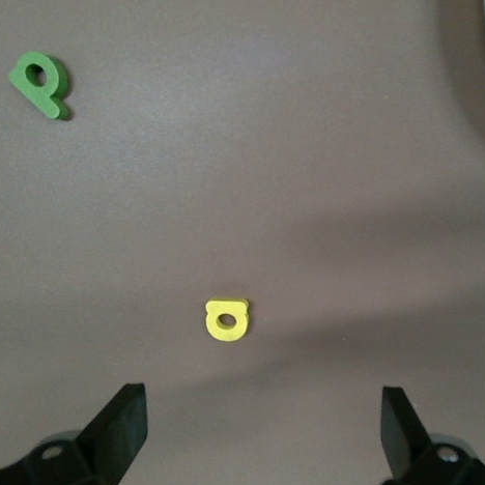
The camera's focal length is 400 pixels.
Q1. In the wrist camera image, what side-to-side and up-down translation aligns the tool tip with the yellow round-bodied letter at (x=226, y=318)?
A1. Left: 0.029 m and up: 0.010 m.

Q2. Relative to where the hand is now, is the green looped letter at (x=40, y=83) left or right?
A2. Left.

Q3. From the gripper's perspective, how far above or below its aim is the green looped letter at (x=40, y=83)?
A3. Up: 0.144 m.

Q4. Estimate how much forward motion is left before the fingertips draw level with the yellow round-bodied letter at (x=226, y=318).
A4. Approximately 0.080 m.

Q5. Checking: how far is the green looped letter at (x=40, y=83) from my camera right now?
A5. Approximately 0.219 m.

